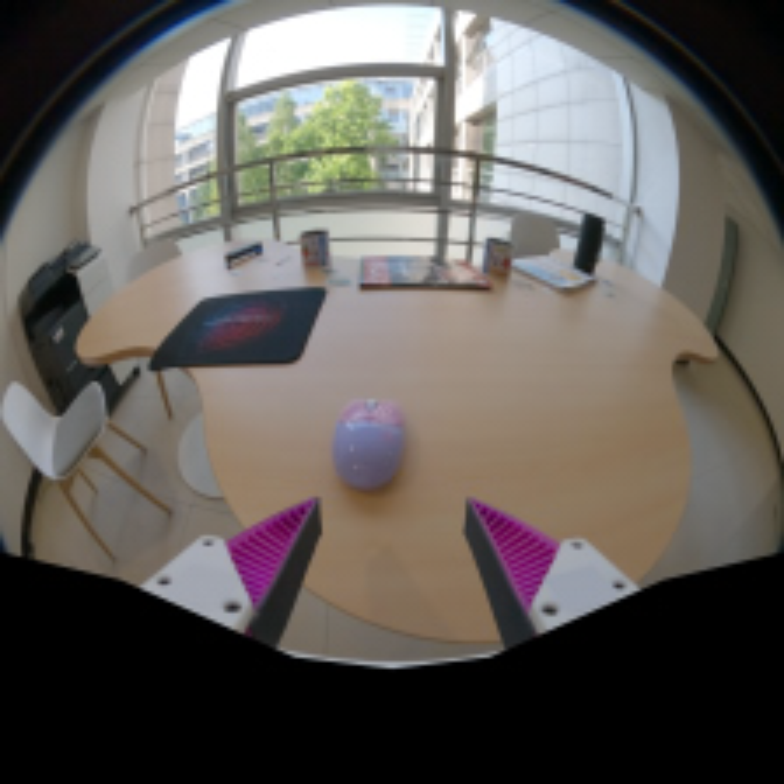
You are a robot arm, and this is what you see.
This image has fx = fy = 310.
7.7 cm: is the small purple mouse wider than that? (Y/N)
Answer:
N
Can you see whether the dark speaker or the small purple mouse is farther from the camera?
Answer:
dark speaker
